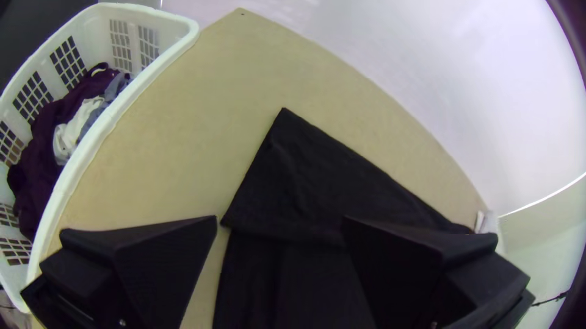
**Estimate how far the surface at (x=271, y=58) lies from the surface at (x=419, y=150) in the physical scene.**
35.9 cm

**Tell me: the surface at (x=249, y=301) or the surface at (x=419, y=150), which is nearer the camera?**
The surface at (x=249, y=301)

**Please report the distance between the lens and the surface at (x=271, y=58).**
31.9 cm

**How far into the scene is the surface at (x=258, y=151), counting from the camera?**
24.5 cm

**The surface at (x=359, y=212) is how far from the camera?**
25.9 cm

